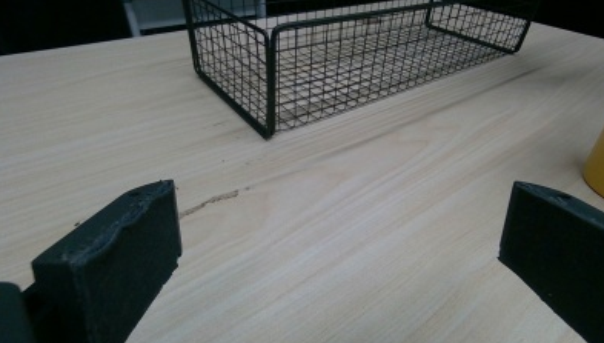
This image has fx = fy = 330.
Query: How far is the spot at (357, 237) from the spot at (564, 151)?
a: 19 cm b: 37 cm
Result: a
Query: Camera-to-spot at (395, 296) range?
a: 7 cm b: 15 cm c: 32 cm
Result: b
Query: Relative to the camera, is the spot at (343, 316) farther off than the spot at (20, 28)?
a: Yes b: No
Result: b
Query: the spot at (249, 243) or the spot at (564, 151) nearer to camera
a: the spot at (249, 243) b: the spot at (564, 151)
Result: a
Query: Tell me: the spot at (155, 137) or the spot at (357, 237), which is nearer the camera?
a: the spot at (357, 237) b: the spot at (155, 137)
Result: a
Query: Estimate, in the real 3D scene, the distance from the spot at (249, 243) to the spot at (395, 296).
a: 4 cm b: 14 cm c: 24 cm d: 8 cm
Result: d
